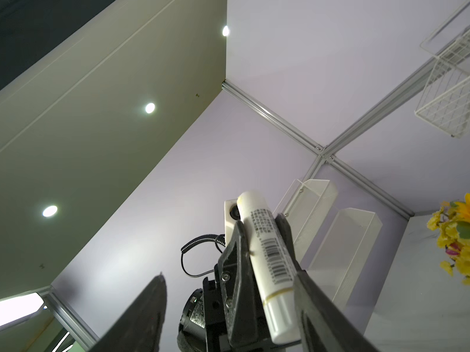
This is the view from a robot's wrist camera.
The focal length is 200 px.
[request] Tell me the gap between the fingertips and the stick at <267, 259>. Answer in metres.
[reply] 0.032 m
